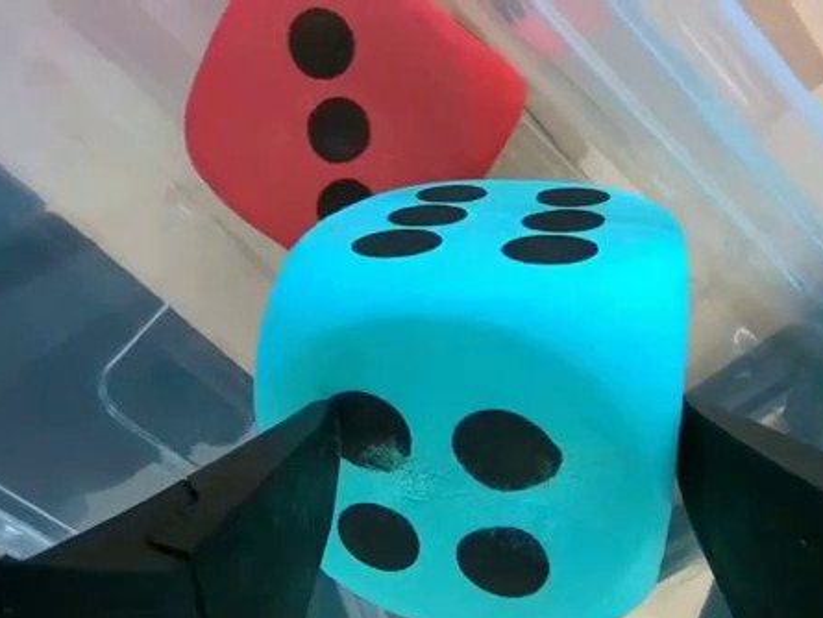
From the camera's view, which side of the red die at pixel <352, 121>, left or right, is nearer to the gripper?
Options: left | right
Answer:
right
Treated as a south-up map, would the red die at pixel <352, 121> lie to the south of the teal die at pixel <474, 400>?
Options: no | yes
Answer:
yes
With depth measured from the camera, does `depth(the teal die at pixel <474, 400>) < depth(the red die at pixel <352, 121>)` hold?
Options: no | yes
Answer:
yes
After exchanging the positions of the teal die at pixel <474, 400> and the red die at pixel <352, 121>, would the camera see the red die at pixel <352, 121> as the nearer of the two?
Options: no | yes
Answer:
yes
